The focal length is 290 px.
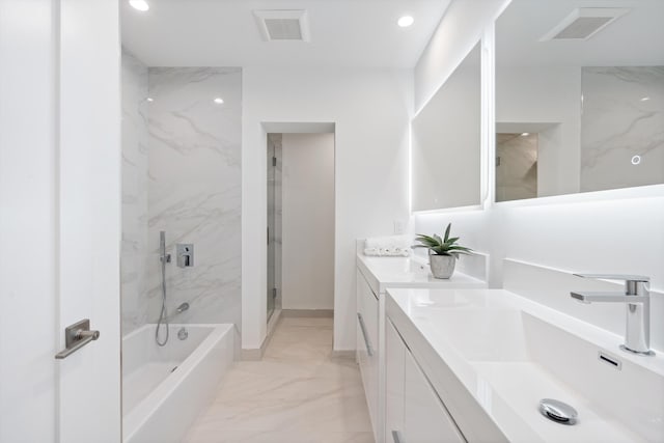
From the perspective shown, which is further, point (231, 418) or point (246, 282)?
point (246, 282)

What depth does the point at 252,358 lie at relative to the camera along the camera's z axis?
2498 mm

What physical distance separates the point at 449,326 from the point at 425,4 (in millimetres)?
1903

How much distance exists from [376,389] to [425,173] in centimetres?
150

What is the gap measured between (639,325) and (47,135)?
145 cm

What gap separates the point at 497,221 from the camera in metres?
1.35

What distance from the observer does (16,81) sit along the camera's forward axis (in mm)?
629

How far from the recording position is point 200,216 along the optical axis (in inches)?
100

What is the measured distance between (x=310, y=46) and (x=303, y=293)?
2618mm

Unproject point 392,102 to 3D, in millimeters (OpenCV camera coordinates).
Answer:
(535, -1052, 2549)

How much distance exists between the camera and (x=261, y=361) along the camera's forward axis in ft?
8.16

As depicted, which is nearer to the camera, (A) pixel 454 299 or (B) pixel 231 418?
(A) pixel 454 299

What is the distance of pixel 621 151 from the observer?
76cm

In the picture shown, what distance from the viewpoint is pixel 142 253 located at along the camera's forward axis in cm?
246

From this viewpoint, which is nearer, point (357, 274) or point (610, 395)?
point (610, 395)

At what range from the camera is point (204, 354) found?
196 cm

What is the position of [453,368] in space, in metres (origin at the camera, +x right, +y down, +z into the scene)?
(0.24, 0.29, 0.58)

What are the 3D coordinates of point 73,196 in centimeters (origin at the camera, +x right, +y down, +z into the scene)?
(-70, -7, 78)

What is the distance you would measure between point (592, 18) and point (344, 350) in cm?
249

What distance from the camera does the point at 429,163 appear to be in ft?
7.04

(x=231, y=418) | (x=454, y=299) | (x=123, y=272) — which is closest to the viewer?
(x=454, y=299)

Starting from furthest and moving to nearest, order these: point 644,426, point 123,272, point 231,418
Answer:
point 123,272
point 231,418
point 644,426

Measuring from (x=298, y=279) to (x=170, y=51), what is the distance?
2585mm
